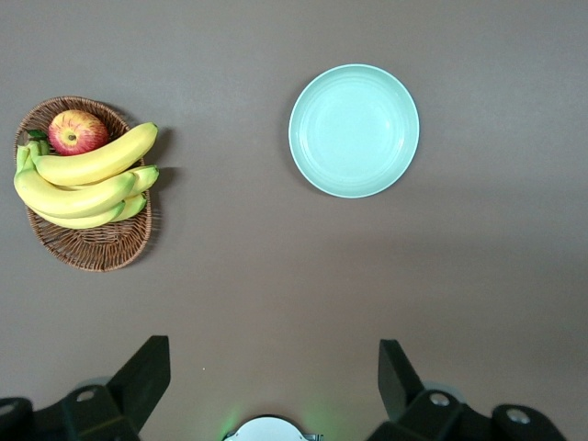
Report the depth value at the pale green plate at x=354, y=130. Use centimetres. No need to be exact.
Close to 56 cm.
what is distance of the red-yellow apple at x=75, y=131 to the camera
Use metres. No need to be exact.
0.50 m.
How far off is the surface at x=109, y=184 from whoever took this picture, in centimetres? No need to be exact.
I'd say 50 cm.
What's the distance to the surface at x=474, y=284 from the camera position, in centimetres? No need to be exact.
62 cm or so.
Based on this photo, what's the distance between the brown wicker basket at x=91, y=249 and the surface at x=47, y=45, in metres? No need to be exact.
Looks like 0.32 m.
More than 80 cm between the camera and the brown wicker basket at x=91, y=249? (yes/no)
no
